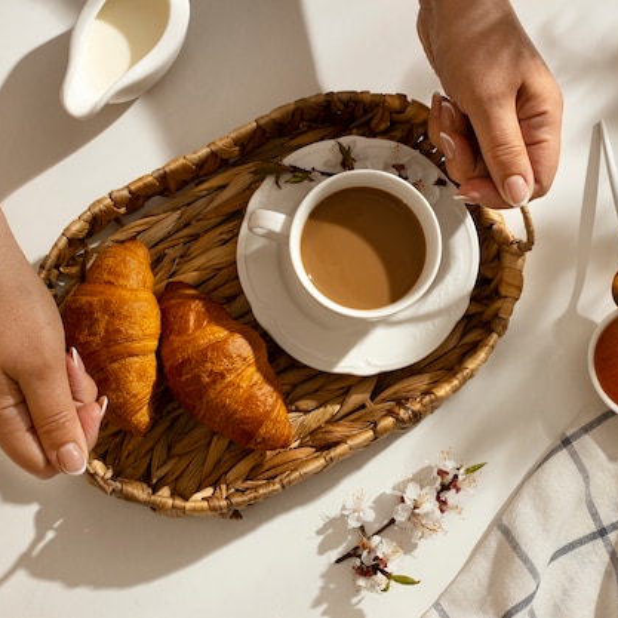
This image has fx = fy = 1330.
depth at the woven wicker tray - 34.2 inches
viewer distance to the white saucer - 33.4 inches
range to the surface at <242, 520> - 34.5 inches
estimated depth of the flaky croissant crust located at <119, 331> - 31.7 inches
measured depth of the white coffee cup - 33.2 inches
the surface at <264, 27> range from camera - 35.8 inches
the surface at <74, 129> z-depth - 35.1 inches
